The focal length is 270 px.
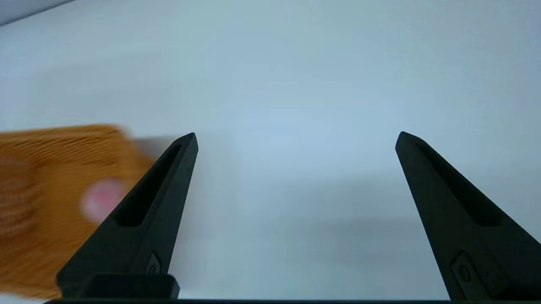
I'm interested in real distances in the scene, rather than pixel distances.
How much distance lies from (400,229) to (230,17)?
32.0 cm

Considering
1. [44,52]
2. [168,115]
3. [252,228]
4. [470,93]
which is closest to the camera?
[470,93]

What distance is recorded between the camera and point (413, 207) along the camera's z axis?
274 mm

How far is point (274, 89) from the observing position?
32.5 centimetres

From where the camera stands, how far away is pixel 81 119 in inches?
16.44

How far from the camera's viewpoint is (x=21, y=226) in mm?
396

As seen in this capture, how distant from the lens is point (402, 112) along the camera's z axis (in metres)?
0.28

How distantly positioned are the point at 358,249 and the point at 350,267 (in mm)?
21

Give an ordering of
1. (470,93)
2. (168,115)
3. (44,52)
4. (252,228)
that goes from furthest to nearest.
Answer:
(44,52) → (168,115) → (252,228) → (470,93)

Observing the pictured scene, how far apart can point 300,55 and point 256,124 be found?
9.5cm

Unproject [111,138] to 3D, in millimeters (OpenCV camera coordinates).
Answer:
(-181, -18, 308)

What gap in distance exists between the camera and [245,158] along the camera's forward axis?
0.33m

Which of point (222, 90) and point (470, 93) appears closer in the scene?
point (470, 93)

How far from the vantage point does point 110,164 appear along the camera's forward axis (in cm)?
39.2

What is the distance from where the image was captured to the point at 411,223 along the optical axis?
0.27 m

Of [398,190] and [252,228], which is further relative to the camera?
[252,228]

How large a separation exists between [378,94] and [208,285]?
30.1 centimetres

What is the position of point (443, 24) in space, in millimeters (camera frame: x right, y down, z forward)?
(174, -131, 273)

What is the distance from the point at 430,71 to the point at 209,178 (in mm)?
275

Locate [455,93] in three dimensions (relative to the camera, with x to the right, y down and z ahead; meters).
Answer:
(0.183, -0.059, 0.267)

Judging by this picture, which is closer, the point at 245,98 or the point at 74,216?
the point at 245,98

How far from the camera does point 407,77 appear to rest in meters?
0.28

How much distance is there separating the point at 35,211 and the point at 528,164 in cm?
62.1
